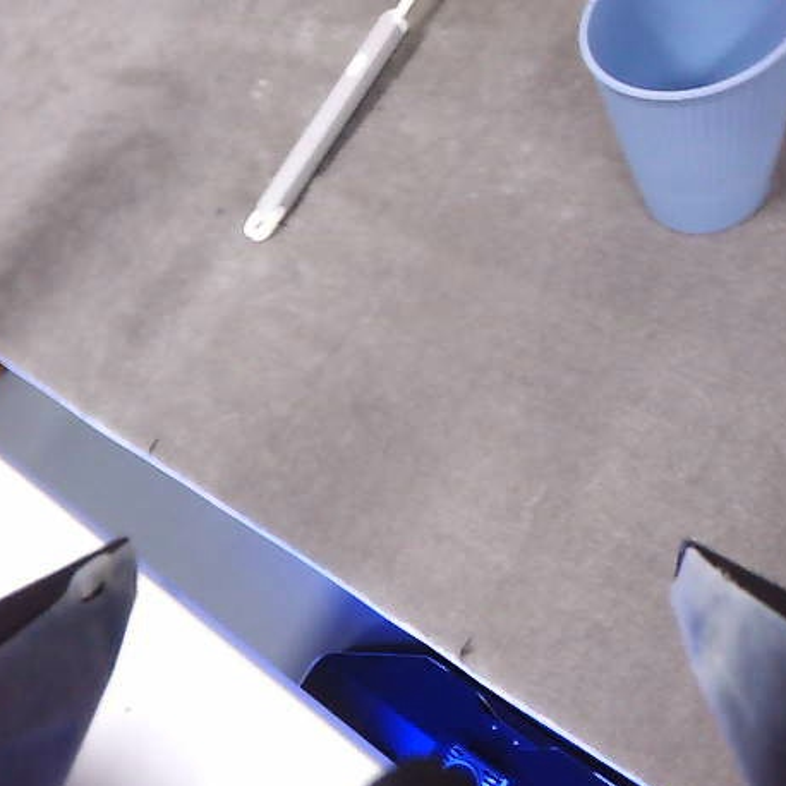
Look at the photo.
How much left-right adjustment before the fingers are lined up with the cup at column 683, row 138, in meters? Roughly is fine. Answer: 0.10 m to the right
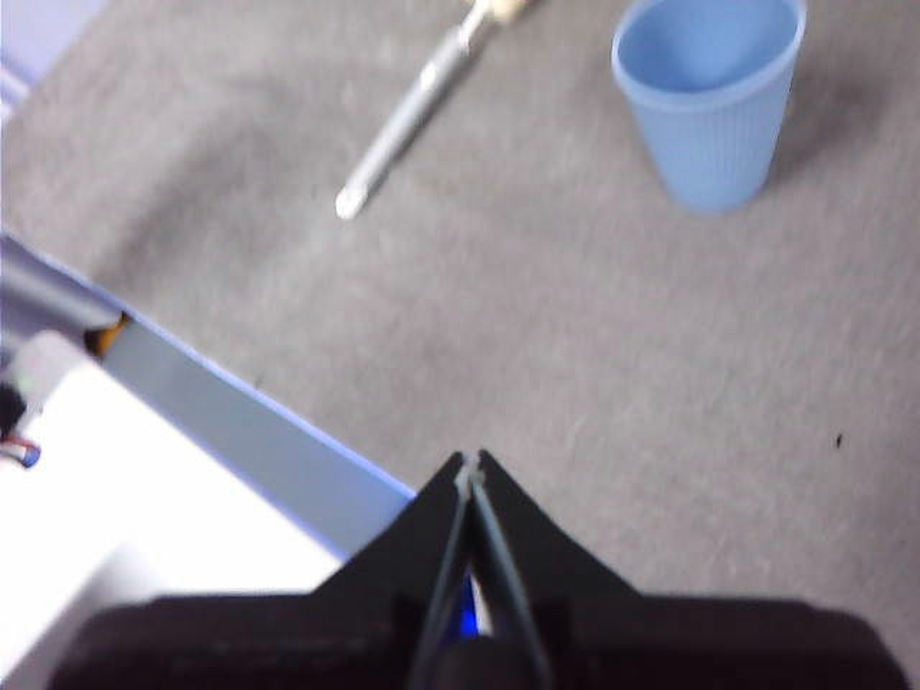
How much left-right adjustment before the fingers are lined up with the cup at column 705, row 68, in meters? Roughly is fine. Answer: 0.12 m to the right
